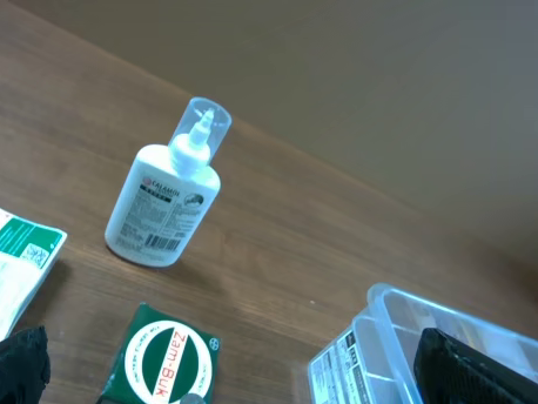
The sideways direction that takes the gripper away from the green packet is right.
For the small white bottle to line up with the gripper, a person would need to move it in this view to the right.
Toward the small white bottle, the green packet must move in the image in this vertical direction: up.
